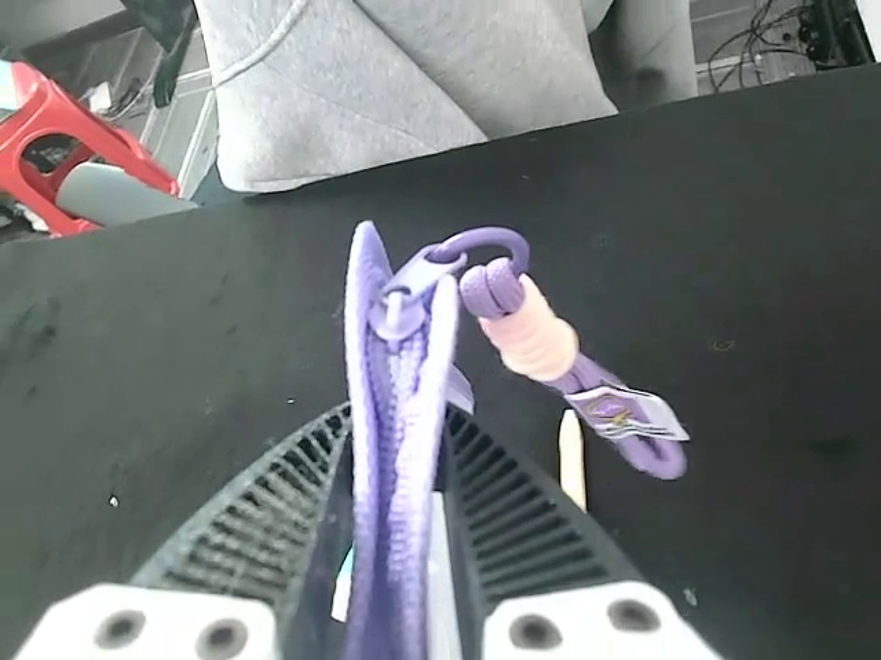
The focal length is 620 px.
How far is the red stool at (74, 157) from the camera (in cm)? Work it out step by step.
Real span: about 27.6 cm
Endpoints: (36, 213), (101, 119)
Span in the image = sqrt((101 - 36)^2 + (213 - 119)^2) = 114 px
Distance = focal length * real span / span in the image = 620 * 27.6 / 114 = 150.1 cm
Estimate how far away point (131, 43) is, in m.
2.403
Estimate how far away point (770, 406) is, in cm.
30.4
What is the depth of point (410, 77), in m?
0.432
